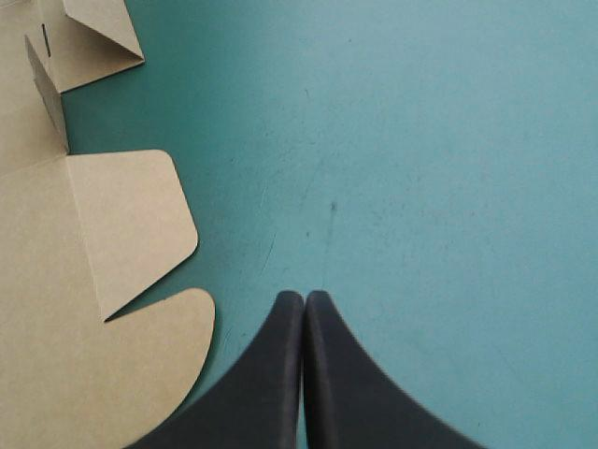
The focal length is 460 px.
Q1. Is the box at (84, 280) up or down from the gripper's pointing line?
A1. down

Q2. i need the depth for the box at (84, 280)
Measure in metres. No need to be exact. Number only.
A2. 0.43

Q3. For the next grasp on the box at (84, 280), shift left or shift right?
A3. left

